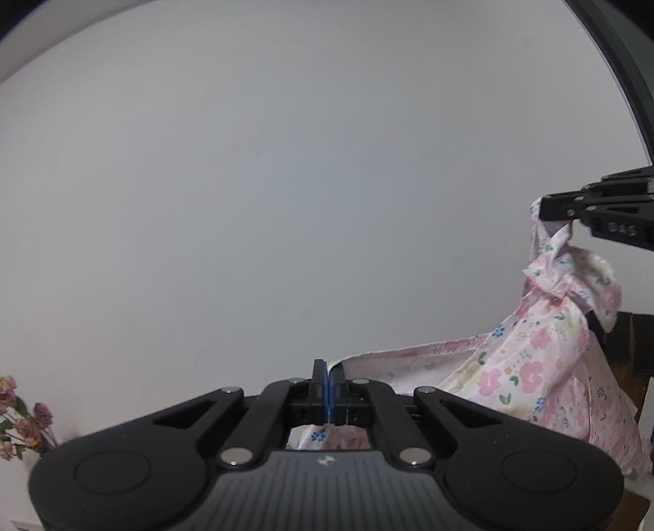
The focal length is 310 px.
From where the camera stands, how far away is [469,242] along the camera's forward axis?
0.880m

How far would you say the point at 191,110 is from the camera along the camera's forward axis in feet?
2.254

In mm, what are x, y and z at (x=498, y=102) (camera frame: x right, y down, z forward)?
(655, -691, 825)

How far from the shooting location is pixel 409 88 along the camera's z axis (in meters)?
0.782

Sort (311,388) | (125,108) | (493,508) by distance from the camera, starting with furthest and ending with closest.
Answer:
(125,108)
(311,388)
(493,508)

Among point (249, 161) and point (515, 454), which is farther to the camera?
point (249, 161)

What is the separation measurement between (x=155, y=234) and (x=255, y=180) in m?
0.319

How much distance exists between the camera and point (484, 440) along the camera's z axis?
57mm

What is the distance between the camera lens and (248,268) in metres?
0.785

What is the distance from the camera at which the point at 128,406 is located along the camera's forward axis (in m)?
0.727

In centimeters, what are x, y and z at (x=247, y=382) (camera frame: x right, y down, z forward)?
(-21.6, 27.3, 79.4)

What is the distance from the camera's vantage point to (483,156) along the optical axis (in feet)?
2.804

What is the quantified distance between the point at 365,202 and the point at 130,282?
71.5 centimetres

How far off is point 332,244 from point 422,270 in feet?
0.927

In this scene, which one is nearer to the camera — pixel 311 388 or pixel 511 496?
pixel 511 496

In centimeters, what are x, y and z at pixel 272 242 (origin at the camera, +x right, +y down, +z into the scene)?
(-14.0, -11.7, 78.8)

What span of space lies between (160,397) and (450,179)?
3.677 ft

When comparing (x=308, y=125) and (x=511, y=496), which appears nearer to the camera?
(x=511, y=496)

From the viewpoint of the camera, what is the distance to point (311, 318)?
817mm

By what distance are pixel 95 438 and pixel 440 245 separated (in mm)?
930

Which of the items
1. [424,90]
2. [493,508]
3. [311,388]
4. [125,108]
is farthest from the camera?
[424,90]

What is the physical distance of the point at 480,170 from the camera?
86.1 centimetres

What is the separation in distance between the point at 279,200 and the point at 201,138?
293 millimetres
